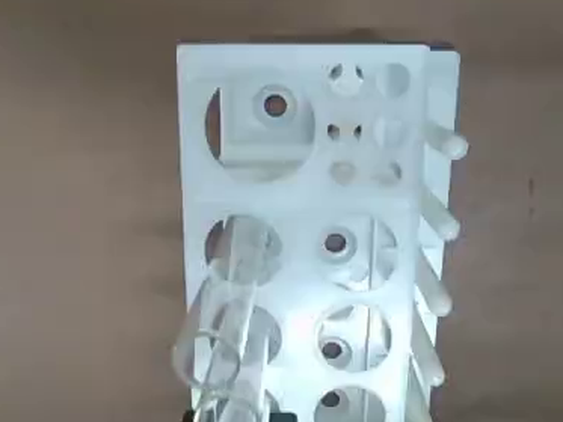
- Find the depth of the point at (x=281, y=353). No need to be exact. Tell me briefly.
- The point at (x=281, y=353) sits about 7 inches away.
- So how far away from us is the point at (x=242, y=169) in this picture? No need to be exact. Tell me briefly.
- The camera is 7 inches from the point at (x=242, y=169).
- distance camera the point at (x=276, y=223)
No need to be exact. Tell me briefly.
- 7 inches.
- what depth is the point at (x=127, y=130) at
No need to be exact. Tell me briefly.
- It's about 10 inches away.
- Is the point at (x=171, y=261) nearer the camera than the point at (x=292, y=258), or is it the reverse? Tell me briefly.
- Should be the point at (x=292, y=258).
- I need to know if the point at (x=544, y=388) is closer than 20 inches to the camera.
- Yep.
